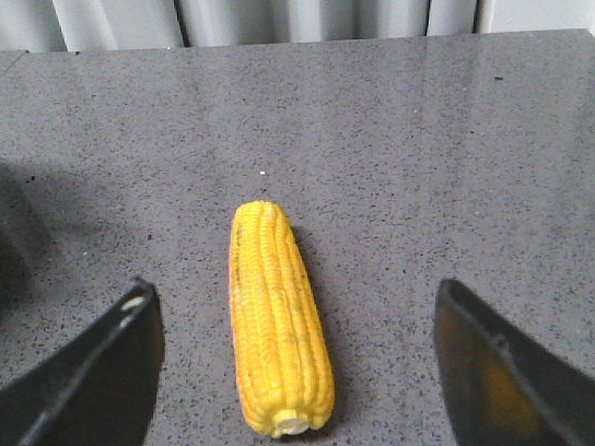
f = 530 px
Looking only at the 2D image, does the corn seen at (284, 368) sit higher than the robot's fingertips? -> no
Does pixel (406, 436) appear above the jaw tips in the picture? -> no
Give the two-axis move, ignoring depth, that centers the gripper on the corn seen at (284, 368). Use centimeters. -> 0.5cm to the left, then 11.4cm down
